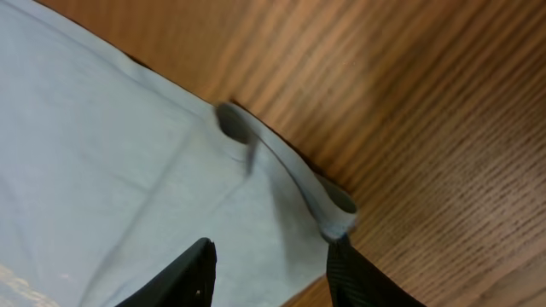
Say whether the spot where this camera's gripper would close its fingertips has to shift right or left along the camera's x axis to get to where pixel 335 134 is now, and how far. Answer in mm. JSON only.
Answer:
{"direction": "right", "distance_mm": 31}

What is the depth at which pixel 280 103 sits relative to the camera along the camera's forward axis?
0.438ft

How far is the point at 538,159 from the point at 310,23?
0.107 m

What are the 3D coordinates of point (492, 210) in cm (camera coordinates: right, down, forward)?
(9.7, 2.5, 11.9)

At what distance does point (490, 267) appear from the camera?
12.6 cm

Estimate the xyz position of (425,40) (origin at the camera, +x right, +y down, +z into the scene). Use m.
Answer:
(0.061, -0.044, 0.108)

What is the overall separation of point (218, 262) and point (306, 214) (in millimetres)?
70

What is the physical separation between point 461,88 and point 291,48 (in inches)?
2.83

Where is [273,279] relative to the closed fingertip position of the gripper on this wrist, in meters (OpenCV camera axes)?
(0.002, 0.042, 0.071)

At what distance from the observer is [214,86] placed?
14.1 cm

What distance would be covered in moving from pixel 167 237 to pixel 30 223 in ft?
0.449

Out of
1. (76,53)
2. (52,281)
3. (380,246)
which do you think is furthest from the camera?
(52,281)

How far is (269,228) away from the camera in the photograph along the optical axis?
0.156 m

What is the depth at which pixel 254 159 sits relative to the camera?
0.476ft

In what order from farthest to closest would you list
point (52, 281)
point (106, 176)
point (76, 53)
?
1. point (52, 281)
2. point (106, 176)
3. point (76, 53)

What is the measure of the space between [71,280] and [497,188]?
0.303 metres

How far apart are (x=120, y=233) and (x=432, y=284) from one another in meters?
0.196

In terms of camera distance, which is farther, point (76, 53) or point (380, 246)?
point (76, 53)

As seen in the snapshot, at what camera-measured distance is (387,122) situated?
0.121m

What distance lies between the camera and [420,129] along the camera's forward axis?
0.118 metres

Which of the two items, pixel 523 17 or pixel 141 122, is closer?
pixel 523 17

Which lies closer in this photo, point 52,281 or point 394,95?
point 394,95

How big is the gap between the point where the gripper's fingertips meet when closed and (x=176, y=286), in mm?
40

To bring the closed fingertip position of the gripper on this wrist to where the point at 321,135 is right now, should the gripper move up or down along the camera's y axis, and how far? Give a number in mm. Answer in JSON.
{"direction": "up", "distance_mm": 43}

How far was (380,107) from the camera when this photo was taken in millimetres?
121

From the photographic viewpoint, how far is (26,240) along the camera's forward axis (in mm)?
234

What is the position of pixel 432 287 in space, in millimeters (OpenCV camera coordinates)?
(81, 68, 138)
